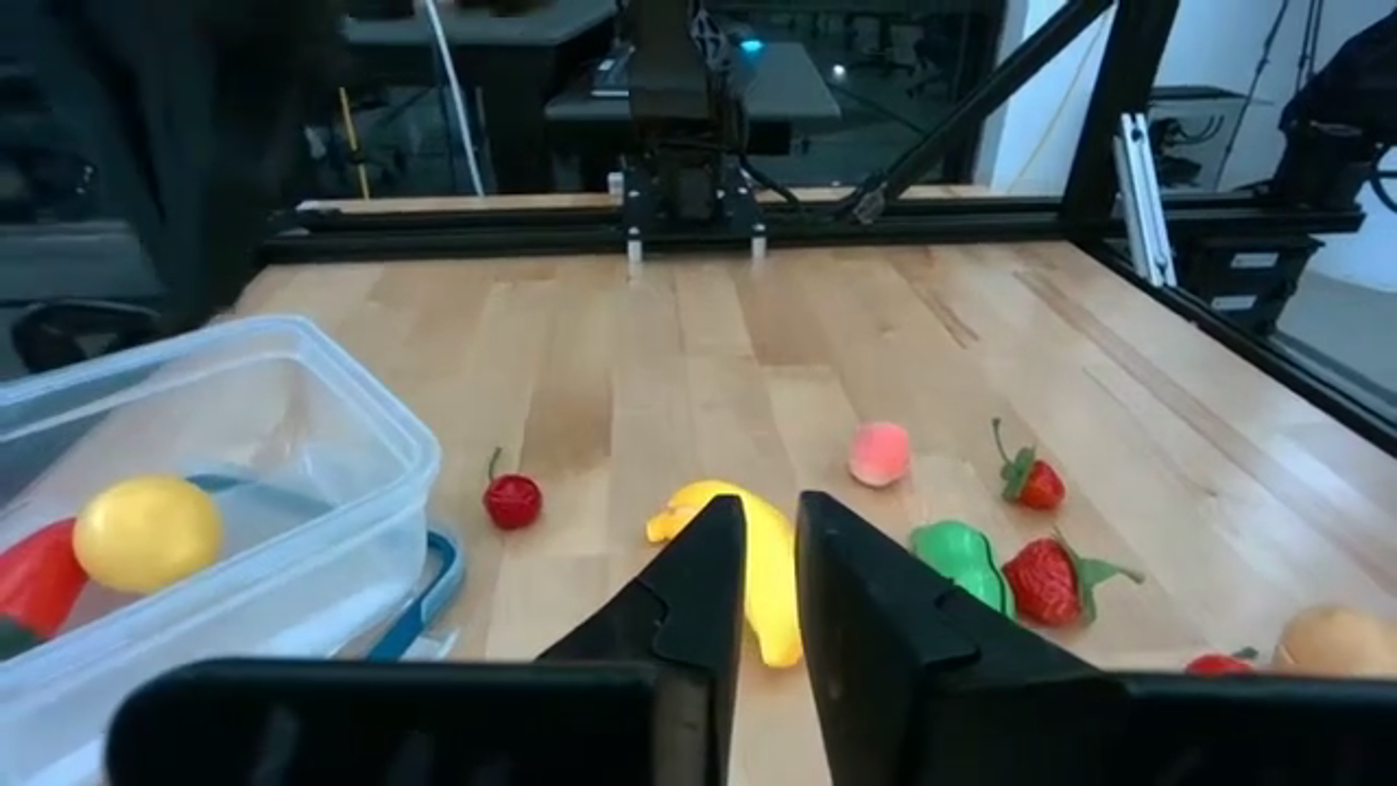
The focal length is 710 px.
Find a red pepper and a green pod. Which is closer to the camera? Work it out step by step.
Red pepper: at (40, 570), depth ≈ 25.2 cm
Green pod: at (952, 546), depth ≈ 28.5 cm
Depths: 25.2 < 28.5
Closer to the camera: red pepper
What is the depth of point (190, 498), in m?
0.27
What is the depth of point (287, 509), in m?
0.32
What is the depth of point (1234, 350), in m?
0.49
